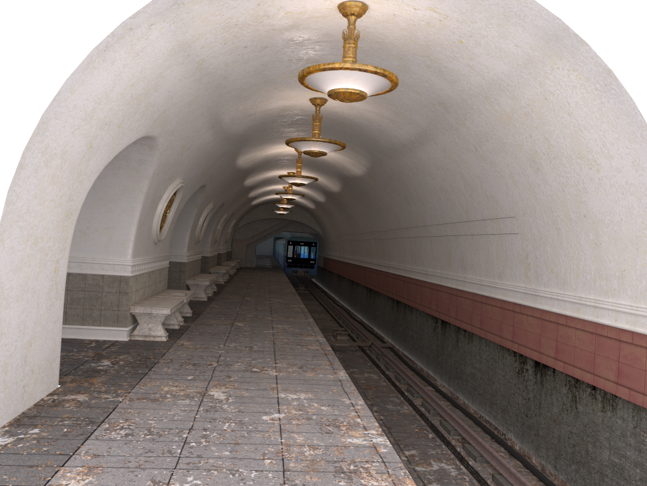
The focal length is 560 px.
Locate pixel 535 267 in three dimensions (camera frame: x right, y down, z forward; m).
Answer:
(2.80, 0.33, 7.40)

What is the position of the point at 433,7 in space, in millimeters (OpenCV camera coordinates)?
(1049, -2239, 5330)

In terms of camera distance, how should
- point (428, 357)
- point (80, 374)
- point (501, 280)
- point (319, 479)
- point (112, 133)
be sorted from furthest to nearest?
point (428, 357), point (501, 280), point (80, 374), point (112, 133), point (319, 479)

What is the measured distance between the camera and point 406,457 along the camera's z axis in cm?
750

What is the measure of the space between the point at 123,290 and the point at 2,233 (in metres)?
4.34

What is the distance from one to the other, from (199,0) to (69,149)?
171 cm

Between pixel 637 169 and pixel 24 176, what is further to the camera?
pixel 637 169

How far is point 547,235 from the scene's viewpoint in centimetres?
699

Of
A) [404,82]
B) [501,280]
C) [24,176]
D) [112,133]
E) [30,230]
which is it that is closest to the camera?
[24,176]

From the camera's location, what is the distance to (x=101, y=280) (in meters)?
8.41

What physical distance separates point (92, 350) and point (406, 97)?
5.58m

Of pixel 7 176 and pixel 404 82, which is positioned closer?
pixel 7 176

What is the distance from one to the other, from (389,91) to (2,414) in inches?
180

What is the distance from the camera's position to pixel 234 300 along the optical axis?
15.0 meters

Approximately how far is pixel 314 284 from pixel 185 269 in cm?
2297

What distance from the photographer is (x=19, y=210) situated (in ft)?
14.5

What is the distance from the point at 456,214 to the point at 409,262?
13.1ft

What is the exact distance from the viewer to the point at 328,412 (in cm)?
544

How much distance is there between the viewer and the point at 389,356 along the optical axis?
501 inches

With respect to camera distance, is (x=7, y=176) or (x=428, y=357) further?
(x=428, y=357)

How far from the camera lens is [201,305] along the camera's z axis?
43.9ft

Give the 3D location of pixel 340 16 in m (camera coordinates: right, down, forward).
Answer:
(0.17, -2.36, 5.84)

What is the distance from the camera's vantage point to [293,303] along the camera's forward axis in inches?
601
